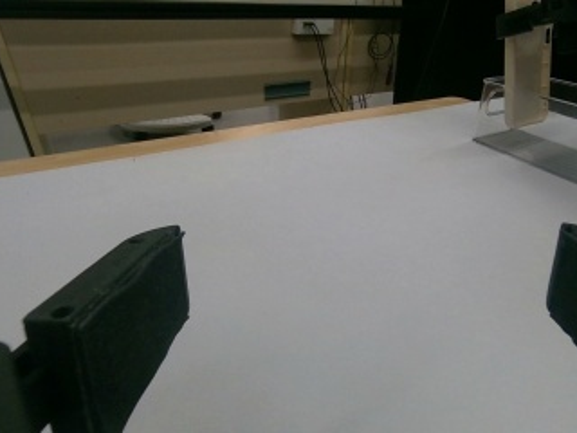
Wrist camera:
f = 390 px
Of the spot at (366, 253) and the phone case at pixel (525, 69), the one with the larger depth is the phone case at pixel (525, 69).
Along the camera's viewing axis, the spot at (47, 163) is 43.4 cm out.
The estimated depth of the spot at (552, 87) from the camera is 43.1 cm.
The real-world distance between the phone case at pixel (525, 69) and the spot at (20, 85) is approximately 134.0 cm.
The camera is separated from the spot at (49, 152) by 140.7 cm.
In the real scene, the spot at (366, 253) and the spot at (47, 163) are separated by 35.7 cm, point to point.
The spot at (20, 85) appears at a camera distance of 121.9 cm.
The z-distance from the camera to the spot at (98, 55) is 126.5 cm.
